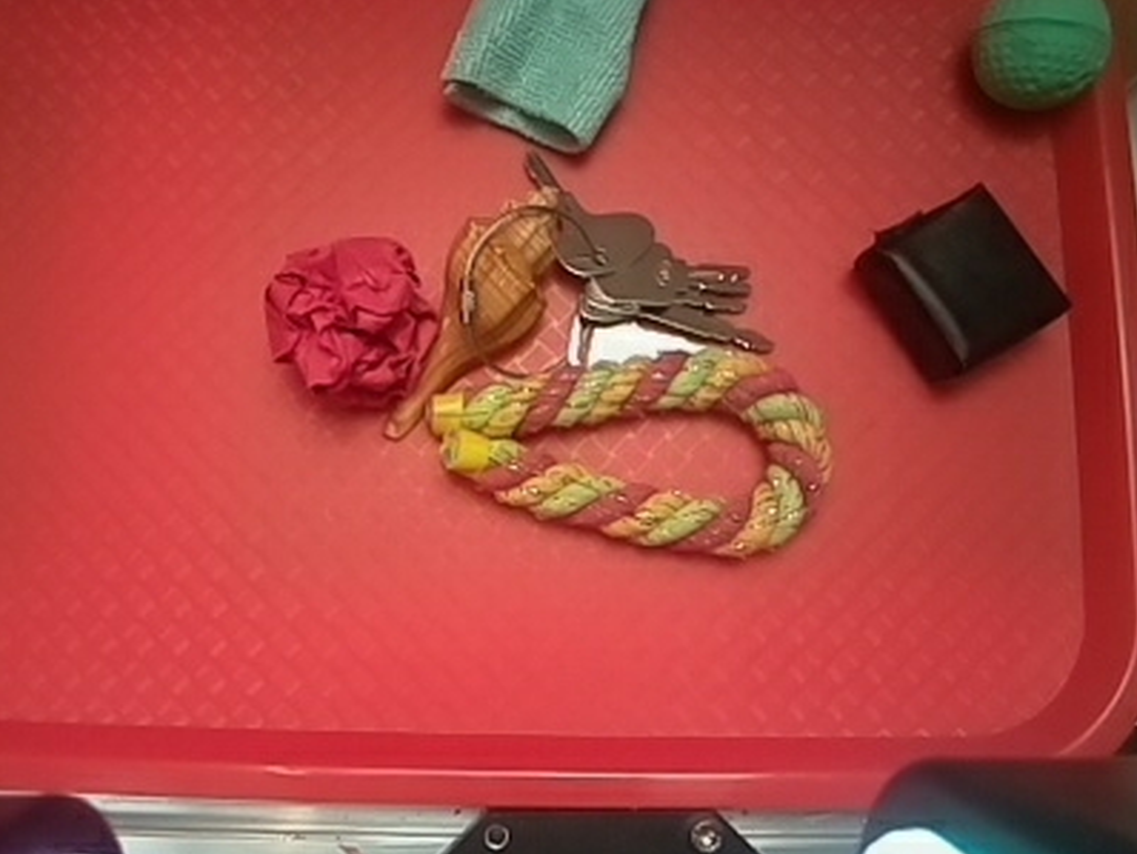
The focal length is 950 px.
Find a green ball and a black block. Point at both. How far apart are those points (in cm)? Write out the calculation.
Green ball: pixel (1041, 38), depth ≈ 26.4 cm
Black block: pixel (967, 278), depth ≈ 26.9 cm
Difference in the image plane ≈ 7.5 cm
Depth difference = 26.9 - 26.4 = 0.5 cm
Straight-line distance = √(difference in the image plane² + depth difference²) = √(7.5² + 0.5²) = 7.5 cm
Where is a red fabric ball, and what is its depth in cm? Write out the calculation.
Position in the image: (349, 315)
Edges: (267, 322), (438, 322)
Apparent size = 438 - 267 = 171 px
Actual size ≈ 5.0 cm
Depth = focal length × actual size / apparent size = 950 × 5.0 / 171 = 27.8 cm
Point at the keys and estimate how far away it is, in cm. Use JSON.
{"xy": [638, 278], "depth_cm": 29.1}
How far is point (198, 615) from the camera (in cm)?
29.0
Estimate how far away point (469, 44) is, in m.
0.287
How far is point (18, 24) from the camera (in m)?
0.314
